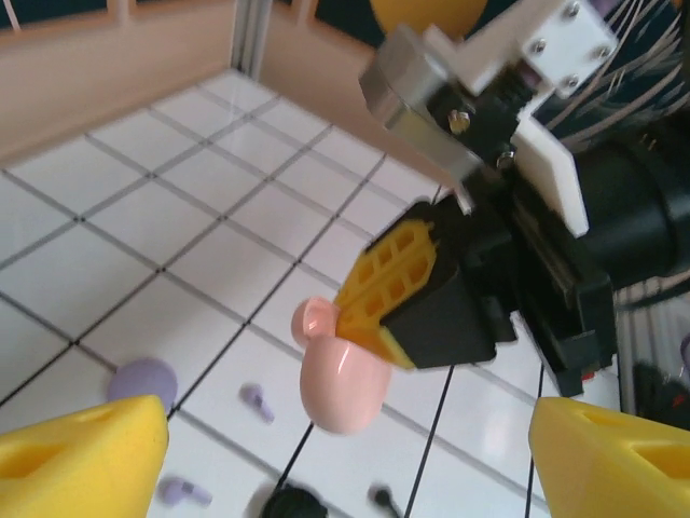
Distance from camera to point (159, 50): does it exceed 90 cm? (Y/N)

N.

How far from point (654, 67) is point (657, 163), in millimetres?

About 533 mm.

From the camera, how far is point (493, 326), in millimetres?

About 176 mm.

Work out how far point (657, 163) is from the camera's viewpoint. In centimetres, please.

About 14.7 cm.

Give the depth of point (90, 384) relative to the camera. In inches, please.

About 12.9 in.

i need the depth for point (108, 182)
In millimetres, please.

About 466 mm.

